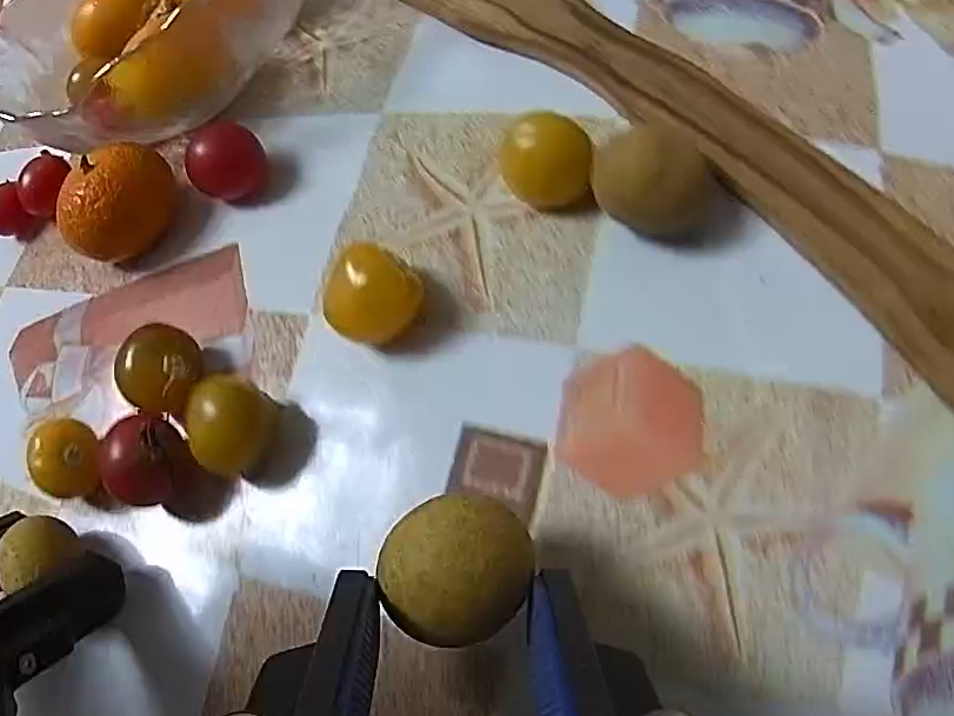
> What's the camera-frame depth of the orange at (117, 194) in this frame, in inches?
7.0
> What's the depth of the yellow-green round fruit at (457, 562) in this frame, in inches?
4.4
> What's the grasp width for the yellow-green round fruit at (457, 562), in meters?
0.026
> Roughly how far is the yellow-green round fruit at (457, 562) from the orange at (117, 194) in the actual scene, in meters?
0.141
